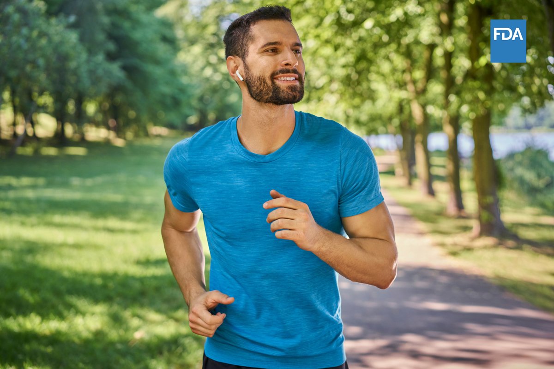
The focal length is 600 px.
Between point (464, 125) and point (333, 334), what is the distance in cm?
2504

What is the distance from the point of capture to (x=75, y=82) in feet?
96.0

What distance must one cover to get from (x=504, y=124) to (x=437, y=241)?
14606mm

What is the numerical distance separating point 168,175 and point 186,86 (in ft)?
151

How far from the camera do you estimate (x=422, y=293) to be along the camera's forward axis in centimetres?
858

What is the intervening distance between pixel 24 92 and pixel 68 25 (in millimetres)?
9071

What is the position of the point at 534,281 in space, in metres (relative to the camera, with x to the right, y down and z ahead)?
(4.07, 1.53, 9.54)

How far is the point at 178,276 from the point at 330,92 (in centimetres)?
1139

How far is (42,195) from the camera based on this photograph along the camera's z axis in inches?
683

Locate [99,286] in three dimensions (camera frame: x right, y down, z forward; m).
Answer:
(-2.27, 1.30, 7.72)

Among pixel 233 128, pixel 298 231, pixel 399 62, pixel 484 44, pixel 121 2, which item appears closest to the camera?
pixel 298 231

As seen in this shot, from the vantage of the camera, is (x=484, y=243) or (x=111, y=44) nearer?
(x=484, y=243)

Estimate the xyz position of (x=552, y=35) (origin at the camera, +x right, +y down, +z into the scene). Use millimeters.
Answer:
(3261, -1763, 7156)

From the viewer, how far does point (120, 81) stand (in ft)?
123

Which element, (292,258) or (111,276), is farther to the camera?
(111,276)

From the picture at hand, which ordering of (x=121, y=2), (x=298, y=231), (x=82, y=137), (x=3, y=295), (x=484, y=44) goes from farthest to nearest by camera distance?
1. (x=82, y=137)
2. (x=121, y=2)
3. (x=484, y=44)
4. (x=3, y=295)
5. (x=298, y=231)

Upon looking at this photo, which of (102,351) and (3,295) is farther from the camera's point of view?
(3,295)

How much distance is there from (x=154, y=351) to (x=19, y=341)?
47.9 inches

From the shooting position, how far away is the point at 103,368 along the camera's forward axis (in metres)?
5.16

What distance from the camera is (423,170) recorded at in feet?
70.5

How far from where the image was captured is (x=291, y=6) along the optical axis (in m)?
11.4

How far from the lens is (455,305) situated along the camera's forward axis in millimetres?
7949

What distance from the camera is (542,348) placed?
243 inches
